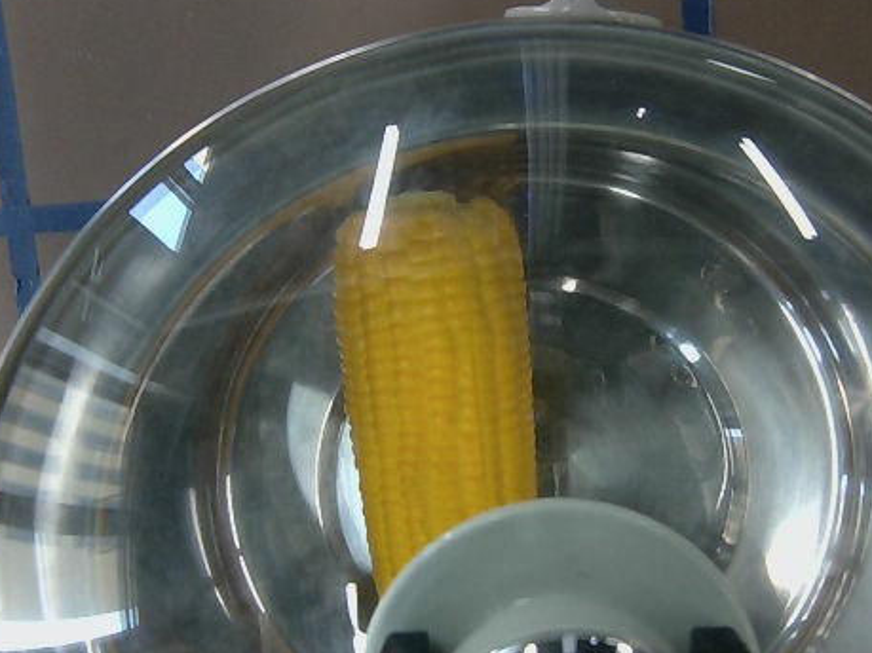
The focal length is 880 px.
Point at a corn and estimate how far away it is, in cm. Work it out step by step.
Position in the image: (432, 302)
Opposite edges: (344, 398), (531, 377)
Apparent size = √((531 - 344)² + (398 - 377)²) = 188 px
Actual size ≈ 4.9 cm
Depth = focal length · actual size / apparent size = 880 · 4.9 / 188 = 22.9 cm
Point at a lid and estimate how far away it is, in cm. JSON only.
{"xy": [802, 359], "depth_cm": 24.6}
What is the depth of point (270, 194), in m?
0.182
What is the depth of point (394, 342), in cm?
21.8
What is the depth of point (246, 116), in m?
0.170
